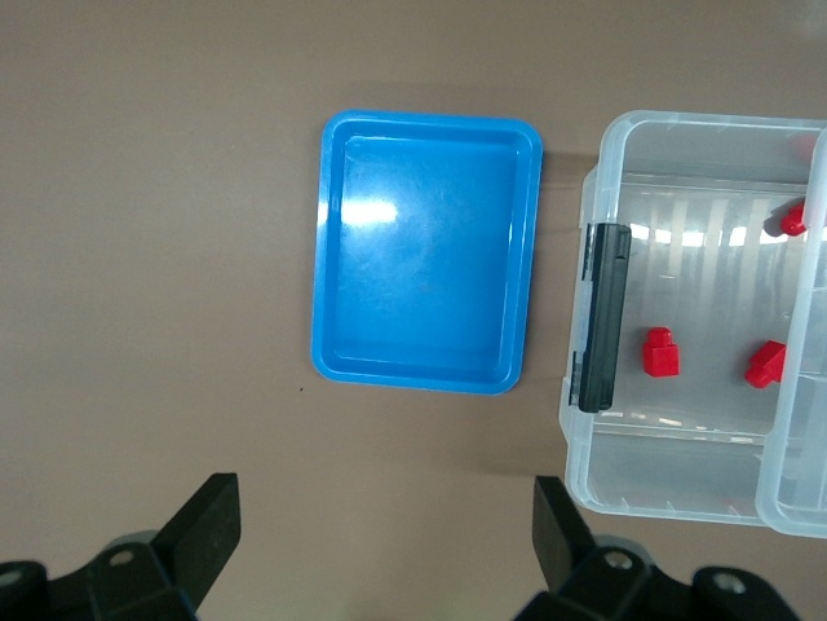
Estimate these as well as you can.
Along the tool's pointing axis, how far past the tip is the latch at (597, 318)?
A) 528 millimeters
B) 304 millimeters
B)
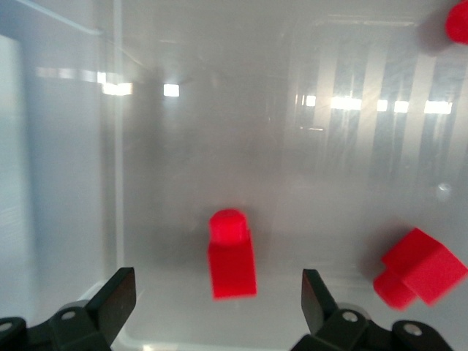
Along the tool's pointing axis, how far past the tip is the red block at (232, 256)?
21 millimeters
